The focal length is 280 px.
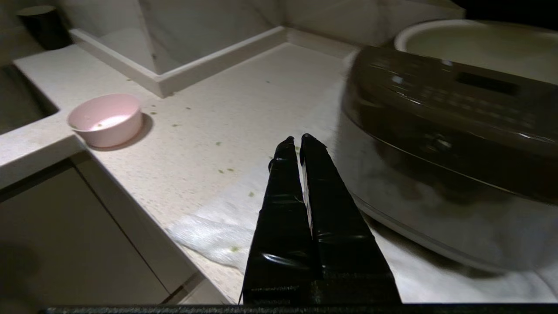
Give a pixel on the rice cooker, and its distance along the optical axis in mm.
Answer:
[436, 114], 210 mm

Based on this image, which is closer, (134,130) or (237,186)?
(237,186)

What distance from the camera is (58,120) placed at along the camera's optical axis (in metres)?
0.56

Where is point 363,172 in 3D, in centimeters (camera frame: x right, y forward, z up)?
(8.8, 29.3, -1.5)

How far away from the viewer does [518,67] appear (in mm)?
396

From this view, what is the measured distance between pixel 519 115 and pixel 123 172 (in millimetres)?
490

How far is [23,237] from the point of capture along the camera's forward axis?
55.6 cm

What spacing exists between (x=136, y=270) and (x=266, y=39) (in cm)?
76.1

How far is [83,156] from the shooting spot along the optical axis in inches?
22.05

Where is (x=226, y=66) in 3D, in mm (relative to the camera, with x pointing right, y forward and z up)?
(-132, 699, 228)

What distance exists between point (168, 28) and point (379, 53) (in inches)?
18.25

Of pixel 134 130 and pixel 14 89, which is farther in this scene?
pixel 14 89

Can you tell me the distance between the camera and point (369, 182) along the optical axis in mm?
293

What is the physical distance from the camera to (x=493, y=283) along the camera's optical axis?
29.0 cm

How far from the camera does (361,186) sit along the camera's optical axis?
30.5 cm

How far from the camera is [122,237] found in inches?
29.01

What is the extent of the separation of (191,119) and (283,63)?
301 millimetres

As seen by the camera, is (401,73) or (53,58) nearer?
(401,73)
